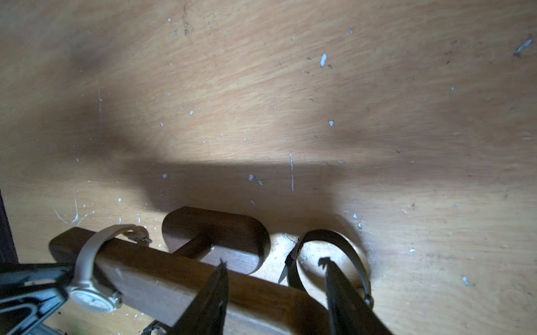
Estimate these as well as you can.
In which direction and by how much should the end effector translate sideways to align with the cream watch located at column 93, row 300?
1) left 12.9 cm 2) right 12.9 cm
Answer:
1
What is the projected distance from the fingertips to the cream watch located at column 93, row 300 along the approach direction?
Answer:
1.6 cm
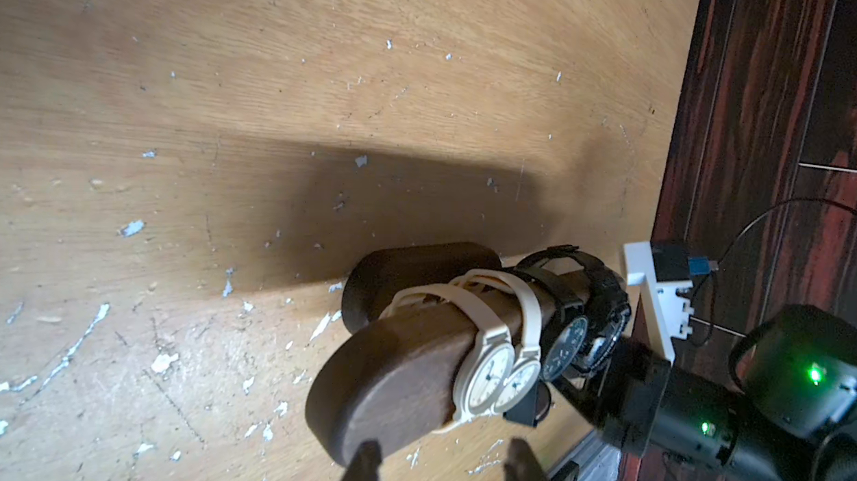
In which direction and by how much should the end effector translate sideways to align with the stand located at column 386, row 396?
Answer:
left 1.6 cm
What is the projected distance from the fingertips to the stand located at column 386, row 396 along the approach direction?
1) 6.9 cm 2) 3.3 cm 3) 2.3 cm 4) 4.8 cm
Answer:
4
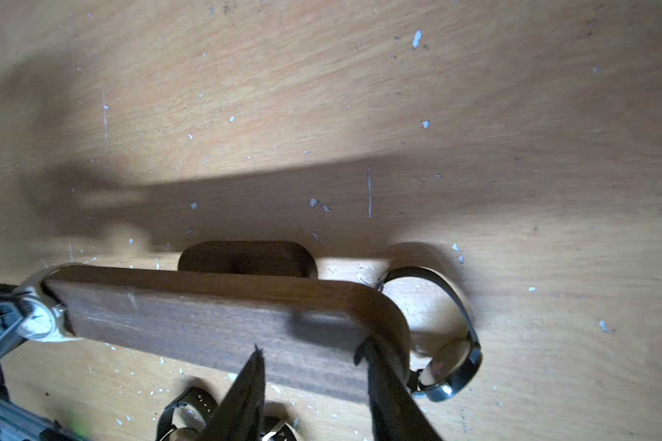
In which direction and by how much should the end effector translate sideways to align with the pale-strapped watch located at column 39, row 321?
1) right 18.6 cm 2) left 18.6 cm
Answer:
2
What is the projected distance from the fingertips to the pale-strapped watch located at column 39, row 321 along the approach direction?
1) 6.1 cm 2) 10.9 cm
Answer:
1
